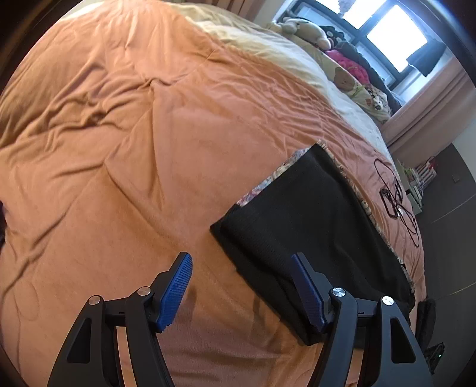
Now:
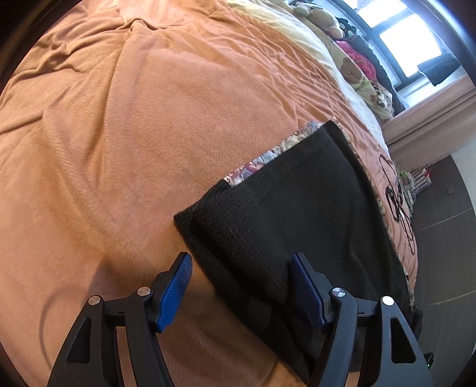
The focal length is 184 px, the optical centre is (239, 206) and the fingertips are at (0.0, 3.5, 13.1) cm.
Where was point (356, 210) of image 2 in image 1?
[338, 213]
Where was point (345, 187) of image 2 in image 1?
[328, 197]
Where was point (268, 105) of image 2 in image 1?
[263, 144]
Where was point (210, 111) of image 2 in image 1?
[223, 158]
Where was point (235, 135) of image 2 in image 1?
[241, 173]
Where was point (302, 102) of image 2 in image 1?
[292, 131]
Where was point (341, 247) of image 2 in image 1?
[327, 243]
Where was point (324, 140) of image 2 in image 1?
[307, 164]
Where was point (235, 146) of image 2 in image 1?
[242, 180]
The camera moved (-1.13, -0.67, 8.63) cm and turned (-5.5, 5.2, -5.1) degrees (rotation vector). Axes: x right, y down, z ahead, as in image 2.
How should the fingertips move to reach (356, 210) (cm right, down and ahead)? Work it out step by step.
Match in image 1: (338, 213)
Lens distortion: too large to triangulate
Estimated depth ≈ 20.7 cm
Right of the camera ≈ 15.4 cm
Down from the camera ≈ 0.5 cm
Offset = (right, down, depth) − fingertips = (15.4, 0.5, 20.7) − (0.0, 3.5, 13.1) = (15.4, -3.0, 7.6) cm
Between the fingers? no
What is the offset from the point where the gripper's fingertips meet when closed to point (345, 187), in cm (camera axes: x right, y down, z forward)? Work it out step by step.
Match in image 1: (328, 197)
Lens distortion: too large to triangulate
Estimated depth ≈ 20.4 cm
Right of the camera ≈ 13.5 cm
Down from the camera ≈ -2.5 cm
Offset = (right, down, depth) − fingertips = (13.5, -2.5, 20.4) − (0.0, 3.5, 13.1) = (13.5, -6.0, 7.3) cm
Between the fingers? no
